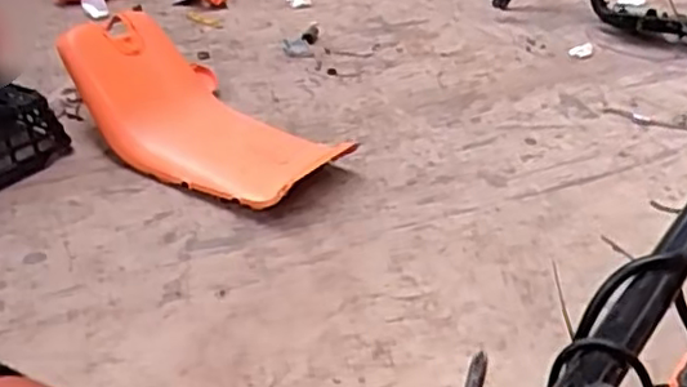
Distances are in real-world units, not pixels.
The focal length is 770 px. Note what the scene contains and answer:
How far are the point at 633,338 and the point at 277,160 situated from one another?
1285mm

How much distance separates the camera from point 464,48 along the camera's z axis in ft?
7.997

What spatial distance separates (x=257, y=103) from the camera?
195.0cm

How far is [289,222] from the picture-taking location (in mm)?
1514

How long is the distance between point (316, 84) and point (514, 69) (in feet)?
2.178

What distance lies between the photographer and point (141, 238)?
142.6cm

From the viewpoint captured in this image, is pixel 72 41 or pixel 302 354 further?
pixel 72 41

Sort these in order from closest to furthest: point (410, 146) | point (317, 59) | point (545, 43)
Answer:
point (410, 146), point (317, 59), point (545, 43)

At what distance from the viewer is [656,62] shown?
8.223 ft

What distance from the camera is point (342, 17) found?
2533 mm

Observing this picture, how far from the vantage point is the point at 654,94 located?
2.318m

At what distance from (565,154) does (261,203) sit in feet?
2.822

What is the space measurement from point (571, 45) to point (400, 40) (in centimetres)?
58.4

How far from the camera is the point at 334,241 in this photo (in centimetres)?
148.4

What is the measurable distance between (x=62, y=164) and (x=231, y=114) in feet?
1.321

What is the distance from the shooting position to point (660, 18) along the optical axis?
2.627 metres

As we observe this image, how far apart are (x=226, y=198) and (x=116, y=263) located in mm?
260

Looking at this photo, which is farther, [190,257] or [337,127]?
[337,127]

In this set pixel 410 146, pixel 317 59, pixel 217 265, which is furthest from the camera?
pixel 317 59

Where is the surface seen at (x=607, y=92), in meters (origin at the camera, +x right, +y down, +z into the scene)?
(0.760, -0.293, 2.262)

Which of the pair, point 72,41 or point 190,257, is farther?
point 72,41

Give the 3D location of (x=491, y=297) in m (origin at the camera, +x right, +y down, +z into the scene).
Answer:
(0.259, 0.181, 1.384)

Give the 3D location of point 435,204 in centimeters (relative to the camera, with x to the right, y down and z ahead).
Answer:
(19.1, 2.2, 163.9)
